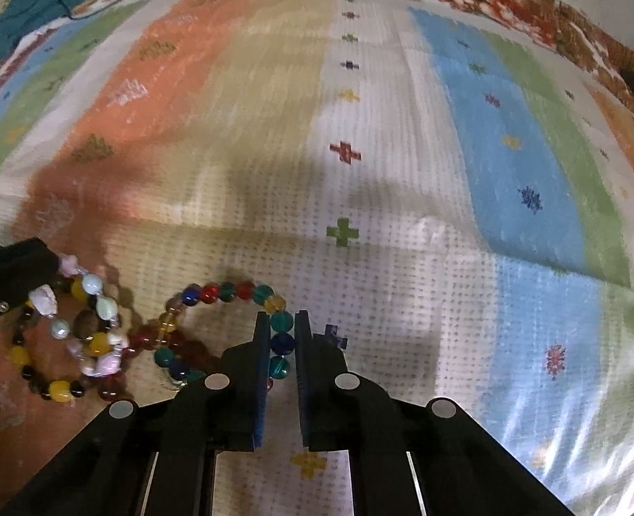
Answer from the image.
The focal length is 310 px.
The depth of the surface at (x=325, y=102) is 20.1 centimeters.
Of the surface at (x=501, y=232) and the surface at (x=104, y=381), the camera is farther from the surface at (x=501, y=232).
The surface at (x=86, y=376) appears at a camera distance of 11.8 centimeters.
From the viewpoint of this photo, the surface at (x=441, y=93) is 22.1 centimeters away.
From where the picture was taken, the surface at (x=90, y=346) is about 12.3 centimeters away.
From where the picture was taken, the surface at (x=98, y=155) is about 17.4 centimeters away.
